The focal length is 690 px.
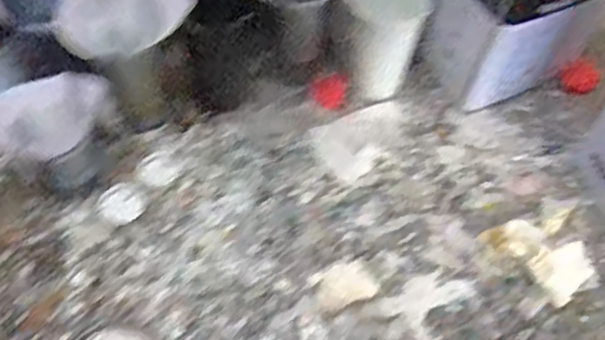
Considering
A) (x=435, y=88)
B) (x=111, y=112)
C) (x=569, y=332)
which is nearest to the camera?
(x=569, y=332)

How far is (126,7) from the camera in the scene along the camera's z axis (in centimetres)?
68.5

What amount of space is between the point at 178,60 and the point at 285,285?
28.5 cm

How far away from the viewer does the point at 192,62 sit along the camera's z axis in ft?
2.59

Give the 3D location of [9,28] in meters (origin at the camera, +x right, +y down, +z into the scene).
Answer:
(-0.284, -0.137, 0.670)

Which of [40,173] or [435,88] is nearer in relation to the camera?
[40,173]

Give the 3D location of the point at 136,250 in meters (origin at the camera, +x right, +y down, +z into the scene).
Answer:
(-0.171, 0.083, 0.708)

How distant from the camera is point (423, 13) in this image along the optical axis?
0.76m

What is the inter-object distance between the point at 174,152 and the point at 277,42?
0.17m

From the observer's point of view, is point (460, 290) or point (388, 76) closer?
point (460, 290)

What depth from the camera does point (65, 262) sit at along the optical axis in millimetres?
685

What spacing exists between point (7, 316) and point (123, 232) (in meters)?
0.14

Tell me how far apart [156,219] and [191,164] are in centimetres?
7.8

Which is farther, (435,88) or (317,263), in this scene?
(435,88)

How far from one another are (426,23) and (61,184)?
0.43 metres

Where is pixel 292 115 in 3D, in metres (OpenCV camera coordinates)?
(-0.012, -0.063, 0.805)

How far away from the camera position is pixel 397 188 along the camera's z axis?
2.478ft

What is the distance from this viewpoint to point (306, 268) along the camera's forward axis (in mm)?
694

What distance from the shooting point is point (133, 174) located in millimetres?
739

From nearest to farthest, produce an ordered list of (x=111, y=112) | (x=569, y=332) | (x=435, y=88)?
(x=569, y=332)
(x=111, y=112)
(x=435, y=88)

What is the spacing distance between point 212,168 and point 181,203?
5.2 centimetres

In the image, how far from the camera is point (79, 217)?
71.3cm

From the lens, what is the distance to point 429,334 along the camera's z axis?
661 mm
